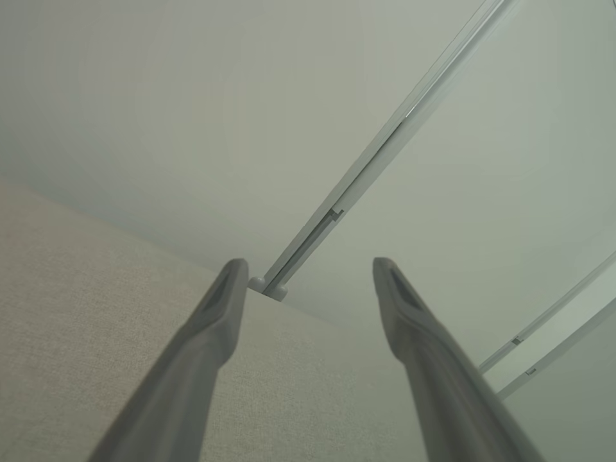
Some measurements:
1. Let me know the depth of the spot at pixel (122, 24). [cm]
50.6cm.
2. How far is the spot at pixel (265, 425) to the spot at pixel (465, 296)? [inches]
37.5in.
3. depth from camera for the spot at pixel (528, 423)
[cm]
107.5cm.
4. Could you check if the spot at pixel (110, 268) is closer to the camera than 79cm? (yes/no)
Yes.
